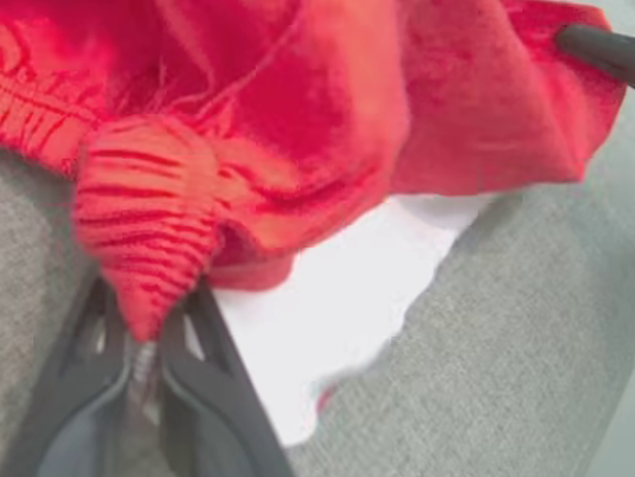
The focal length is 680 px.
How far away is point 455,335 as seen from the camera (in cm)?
23.0

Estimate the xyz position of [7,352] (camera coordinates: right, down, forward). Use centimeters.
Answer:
(-6.4, 2.5, 13.4)

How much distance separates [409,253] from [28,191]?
12.0 centimetres

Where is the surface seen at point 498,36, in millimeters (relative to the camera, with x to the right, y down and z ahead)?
(43, -49, 183)

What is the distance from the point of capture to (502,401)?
0.234m

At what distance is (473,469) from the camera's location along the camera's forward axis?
0.694 feet

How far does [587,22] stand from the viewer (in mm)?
291

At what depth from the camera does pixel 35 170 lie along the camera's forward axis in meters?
0.162

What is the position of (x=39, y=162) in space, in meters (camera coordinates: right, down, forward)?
(-0.068, -0.020, 0.160)

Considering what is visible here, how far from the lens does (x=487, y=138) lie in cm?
21.3

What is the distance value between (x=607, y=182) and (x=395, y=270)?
0.178 m

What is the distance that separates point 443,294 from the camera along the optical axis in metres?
0.235

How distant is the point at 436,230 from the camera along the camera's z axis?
0.793 ft

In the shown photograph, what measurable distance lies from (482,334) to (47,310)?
14.7cm

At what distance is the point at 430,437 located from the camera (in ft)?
0.668
